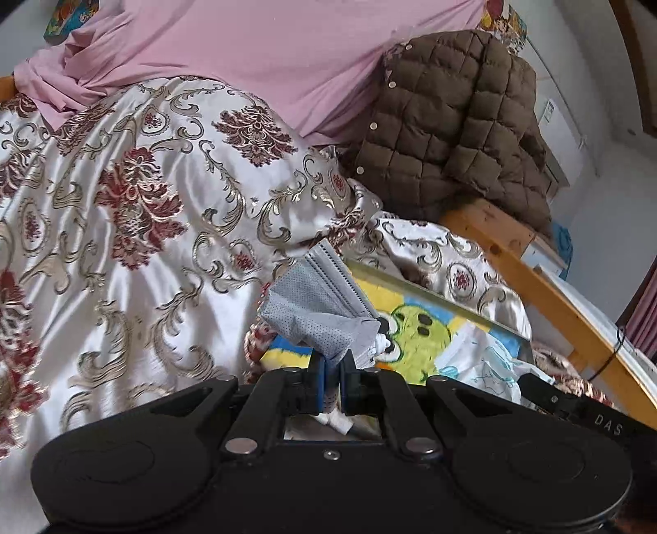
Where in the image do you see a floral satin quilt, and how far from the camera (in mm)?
[136, 214], 344 mm

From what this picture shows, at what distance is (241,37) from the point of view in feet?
2.049

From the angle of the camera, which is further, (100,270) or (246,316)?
(246,316)

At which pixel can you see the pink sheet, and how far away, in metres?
(267, 54), 0.695 metres

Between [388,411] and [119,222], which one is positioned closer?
[388,411]

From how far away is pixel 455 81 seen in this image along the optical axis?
64.0 cm

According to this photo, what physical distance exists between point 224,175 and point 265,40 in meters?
0.578

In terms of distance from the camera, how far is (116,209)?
302mm

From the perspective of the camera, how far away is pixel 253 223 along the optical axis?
0.474 metres

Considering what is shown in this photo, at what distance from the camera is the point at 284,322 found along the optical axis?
0.435 ft

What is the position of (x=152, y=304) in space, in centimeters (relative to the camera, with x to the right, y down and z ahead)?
(-20.0, 2.6, 29.5)

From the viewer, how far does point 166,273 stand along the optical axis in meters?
0.340

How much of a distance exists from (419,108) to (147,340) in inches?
31.68

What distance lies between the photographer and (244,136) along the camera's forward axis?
1.672 feet

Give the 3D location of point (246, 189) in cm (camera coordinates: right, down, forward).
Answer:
(-13.9, -14.6, 46.0)

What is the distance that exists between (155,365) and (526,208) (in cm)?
89.8

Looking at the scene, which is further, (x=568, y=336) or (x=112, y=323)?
(x=568, y=336)

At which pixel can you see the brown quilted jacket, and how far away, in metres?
(447, 136), 0.712 metres

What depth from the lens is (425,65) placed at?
66.8cm

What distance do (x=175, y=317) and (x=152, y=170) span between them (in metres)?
0.230
